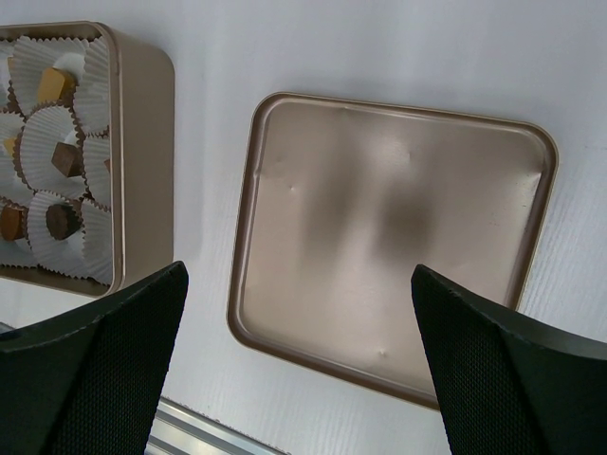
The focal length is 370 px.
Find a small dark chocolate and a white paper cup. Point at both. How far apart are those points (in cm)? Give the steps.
Small dark chocolate: pixel (11, 217), depth ≈ 32.7 cm
White paper cup: pixel (51, 125), depth ≈ 29.9 cm
Gap in the image plane ≈ 9.2 cm
Depth gap = 32.7 - 29.9 = 2.8 cm
Total distance = √(gap in the image plane² + depth gap²) = √(9.2² + 2.8²) = 9.6 cm
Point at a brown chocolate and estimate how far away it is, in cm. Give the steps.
Location: (64, 223)
Edges: (53, 204), (68, 235)
Apparent size = √((68 - 53)² + (235 - 204)²) = 34 px
Real size ≈ 2.9 cm
Distance from the camera = focal length × real size / apparent size = 370 × 2.9 / 34 = 31.6 cm
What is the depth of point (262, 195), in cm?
26.7
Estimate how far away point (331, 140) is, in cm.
24.5
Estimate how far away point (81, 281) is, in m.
0.292
